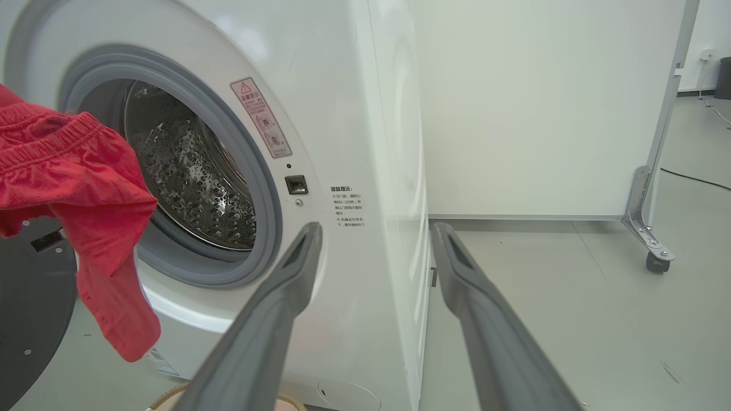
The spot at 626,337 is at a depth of 0.589 meters.
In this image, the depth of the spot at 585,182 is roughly 0.816 meters.
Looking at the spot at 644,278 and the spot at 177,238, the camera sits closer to the spot at 177,238.
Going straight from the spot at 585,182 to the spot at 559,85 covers 0.302 meters.
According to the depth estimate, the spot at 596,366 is 0.552 meters from the camera.
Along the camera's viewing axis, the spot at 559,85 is 0.715 meters out.
